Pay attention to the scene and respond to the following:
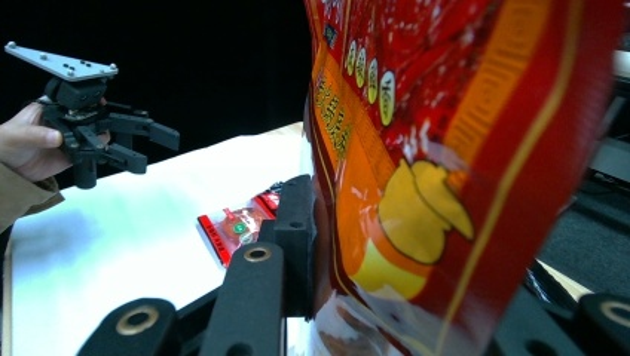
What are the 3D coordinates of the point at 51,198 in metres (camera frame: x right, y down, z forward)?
(-0.344, 0.026, 0.418)

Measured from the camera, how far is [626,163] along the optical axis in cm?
130.3

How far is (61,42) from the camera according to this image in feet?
2.977

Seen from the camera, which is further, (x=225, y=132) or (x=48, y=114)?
(x=225, y=132)

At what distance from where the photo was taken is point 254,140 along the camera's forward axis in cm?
68.2

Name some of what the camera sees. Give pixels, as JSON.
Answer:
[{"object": "bag", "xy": [462, 149]}]

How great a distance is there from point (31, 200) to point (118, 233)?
106 millimetres

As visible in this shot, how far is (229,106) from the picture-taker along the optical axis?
1.389m

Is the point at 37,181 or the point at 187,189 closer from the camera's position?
the point at 37,181

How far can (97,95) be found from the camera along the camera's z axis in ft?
1.254

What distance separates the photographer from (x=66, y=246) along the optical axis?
43.1 cm

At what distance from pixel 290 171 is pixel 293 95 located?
1043mm

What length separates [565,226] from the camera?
1446mm

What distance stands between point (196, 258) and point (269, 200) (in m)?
0.134

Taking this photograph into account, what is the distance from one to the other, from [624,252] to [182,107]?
6.216 feet

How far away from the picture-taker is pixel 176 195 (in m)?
0.526

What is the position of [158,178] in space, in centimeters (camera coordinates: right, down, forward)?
(-27.3, 0.1, 56.2)

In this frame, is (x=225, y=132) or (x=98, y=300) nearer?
(x=98, y=300)
